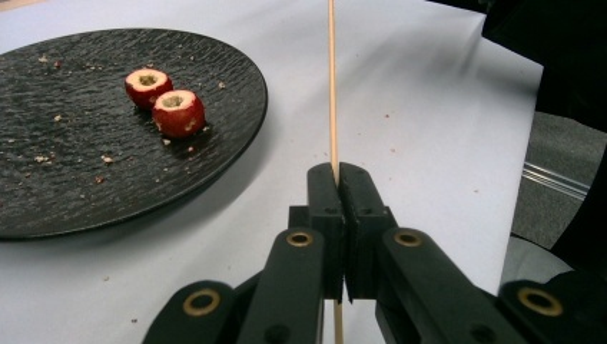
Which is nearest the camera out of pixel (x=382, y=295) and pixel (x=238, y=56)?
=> pixel (x=382, y=295)
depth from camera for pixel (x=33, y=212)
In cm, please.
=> 14.6 cm
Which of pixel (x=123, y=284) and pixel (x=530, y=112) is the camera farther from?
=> pixel (x=530, y=112)
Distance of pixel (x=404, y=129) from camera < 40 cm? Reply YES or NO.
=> YES
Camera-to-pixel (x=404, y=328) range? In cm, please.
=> 6.5 cm
